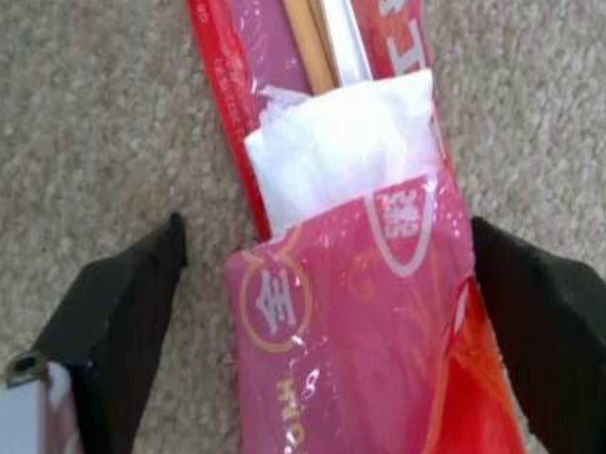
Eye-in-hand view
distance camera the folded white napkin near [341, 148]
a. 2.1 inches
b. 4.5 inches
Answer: b.
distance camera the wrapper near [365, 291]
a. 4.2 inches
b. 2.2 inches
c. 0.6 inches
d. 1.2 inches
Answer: a.
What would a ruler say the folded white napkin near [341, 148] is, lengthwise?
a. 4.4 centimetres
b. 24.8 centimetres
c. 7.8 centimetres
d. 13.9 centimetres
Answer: a.
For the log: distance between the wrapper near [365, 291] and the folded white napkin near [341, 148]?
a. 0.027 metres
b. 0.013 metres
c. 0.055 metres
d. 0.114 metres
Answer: a.
